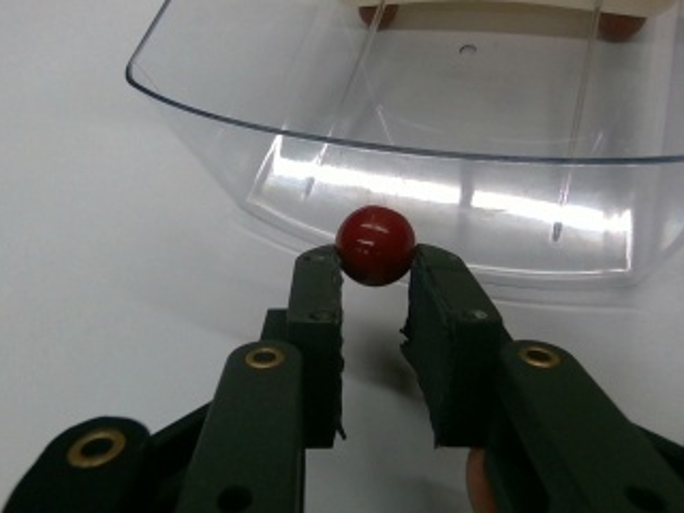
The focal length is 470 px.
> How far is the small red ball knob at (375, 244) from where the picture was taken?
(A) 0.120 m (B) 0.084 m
B
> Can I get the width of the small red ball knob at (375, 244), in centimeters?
1.5 cm
